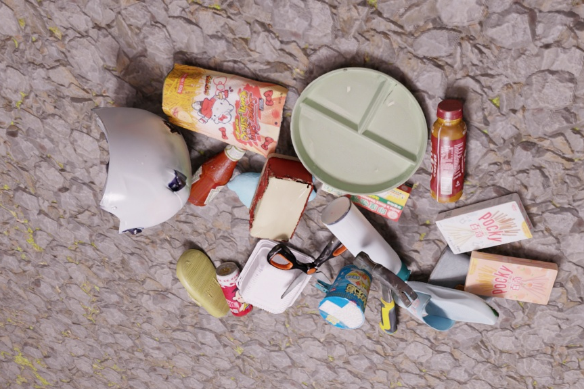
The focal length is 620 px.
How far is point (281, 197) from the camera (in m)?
1.093
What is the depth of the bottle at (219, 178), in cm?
118.8
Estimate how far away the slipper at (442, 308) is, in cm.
122.3
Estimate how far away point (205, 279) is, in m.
1.395
